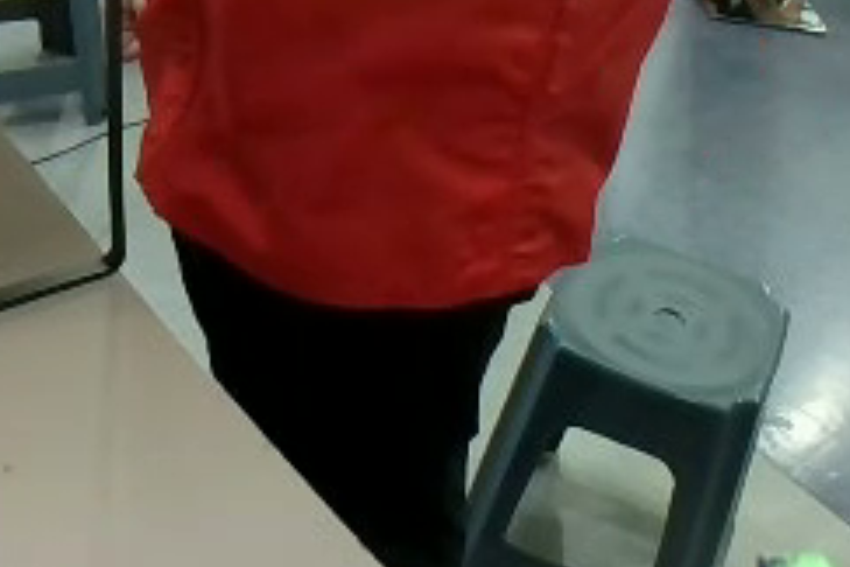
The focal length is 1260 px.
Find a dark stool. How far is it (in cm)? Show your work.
Pixel: (652, 355)
Endpoints: (503, 414), (736, 498)
Span in pixels = √((736 - 503)² + (498 - 414)²) = 248 px
Actual span ≈ 26.8 cm
Distance = focal length · actual span / span in pixels = 1260 · 26.8 / 248 = 136.2 cm
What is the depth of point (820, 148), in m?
2.53
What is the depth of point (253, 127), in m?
0.67
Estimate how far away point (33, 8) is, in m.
2.46
